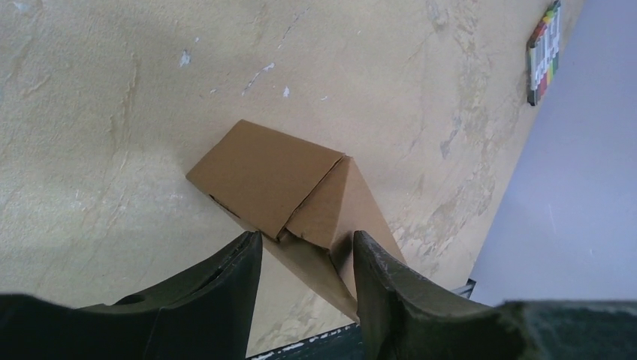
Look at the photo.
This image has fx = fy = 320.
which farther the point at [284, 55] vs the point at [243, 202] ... the point at [284, 55]
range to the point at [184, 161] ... 191 mm
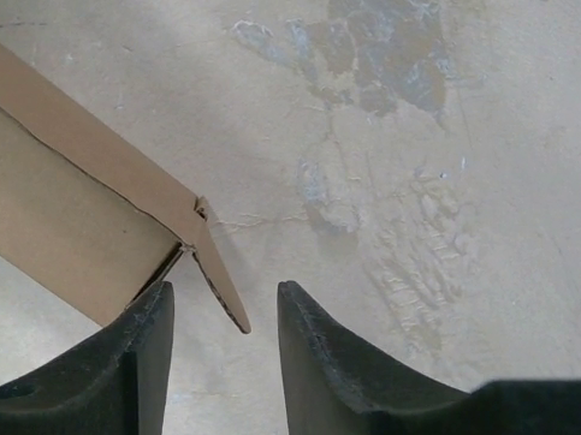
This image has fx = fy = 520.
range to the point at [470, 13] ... 286 mm
